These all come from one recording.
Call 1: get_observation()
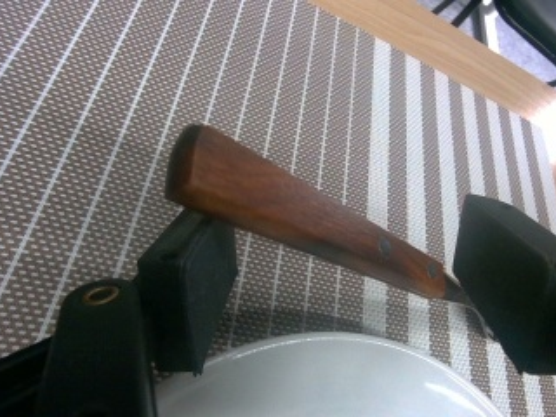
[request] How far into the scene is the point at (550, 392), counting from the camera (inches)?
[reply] 6.6 inches.
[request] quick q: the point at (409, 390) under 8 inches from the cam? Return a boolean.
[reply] True
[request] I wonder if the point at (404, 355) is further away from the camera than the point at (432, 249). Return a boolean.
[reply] False
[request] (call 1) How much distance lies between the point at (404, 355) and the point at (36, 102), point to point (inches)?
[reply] 5.8 inches.
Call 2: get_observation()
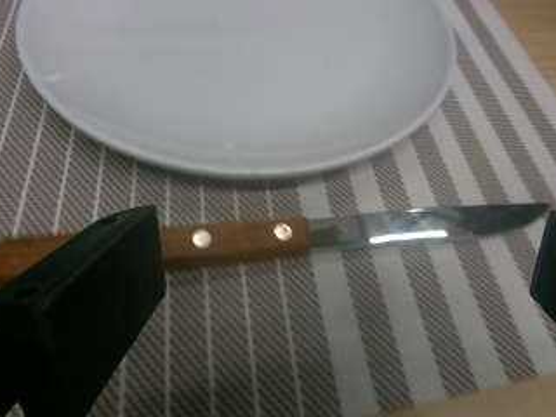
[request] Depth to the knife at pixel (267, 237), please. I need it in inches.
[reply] 5.0 inches.
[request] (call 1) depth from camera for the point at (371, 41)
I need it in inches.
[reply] 8.2 inches.
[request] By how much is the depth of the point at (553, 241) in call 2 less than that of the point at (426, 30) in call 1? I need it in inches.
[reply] 6.3 inches.
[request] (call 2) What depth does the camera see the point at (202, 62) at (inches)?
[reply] 7.2 inches.
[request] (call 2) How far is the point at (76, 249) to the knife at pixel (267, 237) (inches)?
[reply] 2.6 inches.
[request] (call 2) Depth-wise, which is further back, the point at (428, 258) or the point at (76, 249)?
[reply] The point at (428, 258).
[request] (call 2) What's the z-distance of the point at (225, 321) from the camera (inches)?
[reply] 4.8 inches.
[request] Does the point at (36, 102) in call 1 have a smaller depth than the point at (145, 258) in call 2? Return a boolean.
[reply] False
